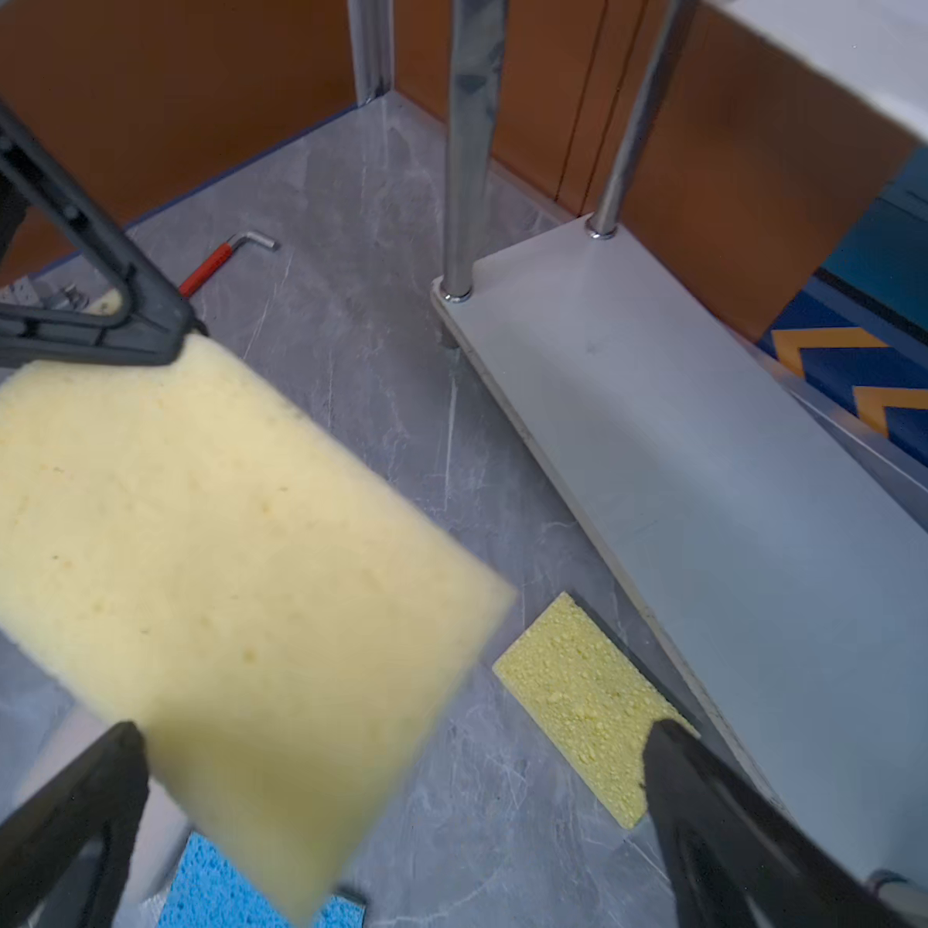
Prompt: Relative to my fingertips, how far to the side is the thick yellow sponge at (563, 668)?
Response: right: 0.12 m

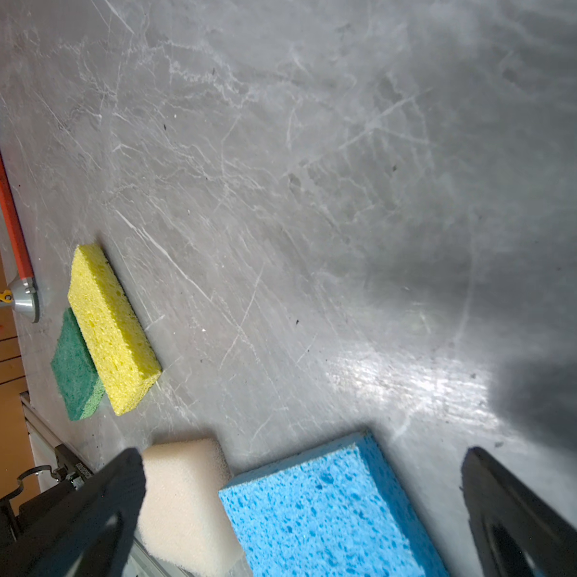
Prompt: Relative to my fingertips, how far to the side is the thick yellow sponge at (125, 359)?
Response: left: 0.14 m

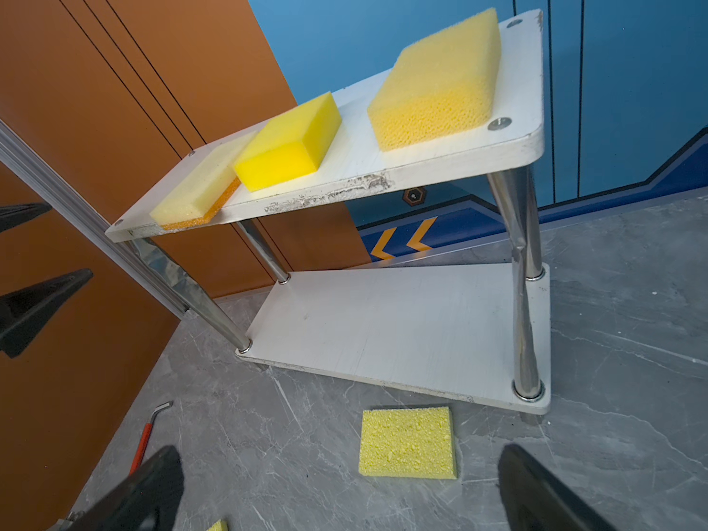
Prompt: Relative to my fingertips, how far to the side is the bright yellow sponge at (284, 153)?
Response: left: 0.04 m

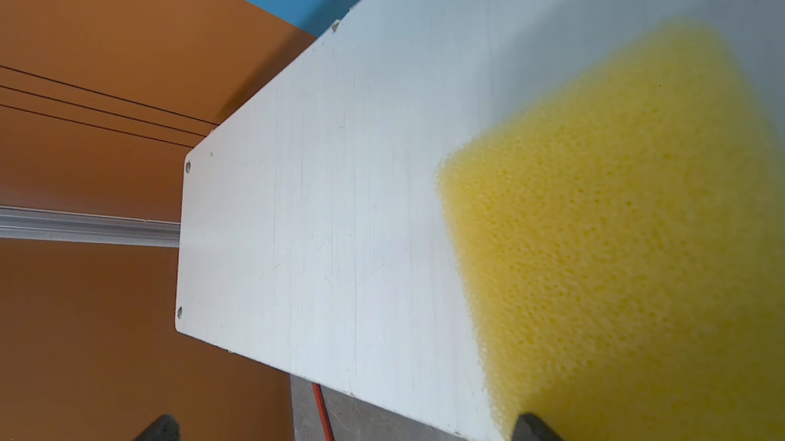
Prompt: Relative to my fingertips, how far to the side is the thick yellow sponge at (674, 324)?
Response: right: 0.08 m

